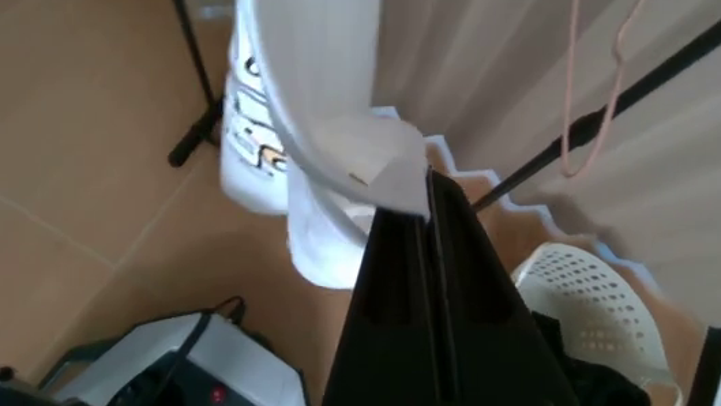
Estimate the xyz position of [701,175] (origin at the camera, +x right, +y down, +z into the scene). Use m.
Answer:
(0.746, -0.061, 0.921)

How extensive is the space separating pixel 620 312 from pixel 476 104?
0.689 metres

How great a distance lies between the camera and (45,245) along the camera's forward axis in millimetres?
1230

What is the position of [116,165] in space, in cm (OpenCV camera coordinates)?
(-71.1, -10.9, 133.2)

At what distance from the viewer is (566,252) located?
43.38 inches

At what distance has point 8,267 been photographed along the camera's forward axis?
1.198 metres

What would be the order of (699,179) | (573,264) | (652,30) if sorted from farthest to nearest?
(573,264), (699,179), (652,30)

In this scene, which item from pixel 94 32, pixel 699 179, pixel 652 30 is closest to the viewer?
pixel 652 30

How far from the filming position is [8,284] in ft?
3.892

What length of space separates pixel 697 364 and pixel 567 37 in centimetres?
126.3

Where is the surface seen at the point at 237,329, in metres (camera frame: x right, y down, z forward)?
(-0.268, 0.277, 0.988)

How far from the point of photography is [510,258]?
4.645 feet

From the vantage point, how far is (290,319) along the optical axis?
1.275m

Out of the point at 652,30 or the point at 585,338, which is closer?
the point at 652,30

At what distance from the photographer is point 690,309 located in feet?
4.681

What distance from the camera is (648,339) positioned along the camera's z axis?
1088 millimetres

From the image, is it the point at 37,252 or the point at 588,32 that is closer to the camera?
the point at 588,32

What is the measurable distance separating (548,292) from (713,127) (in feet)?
2.278

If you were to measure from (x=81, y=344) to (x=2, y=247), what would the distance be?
336mm

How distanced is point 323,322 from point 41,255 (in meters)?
0.774

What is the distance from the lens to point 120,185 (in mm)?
1315

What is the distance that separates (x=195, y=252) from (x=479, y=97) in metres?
0.901

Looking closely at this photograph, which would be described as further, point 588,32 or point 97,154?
point 97,154
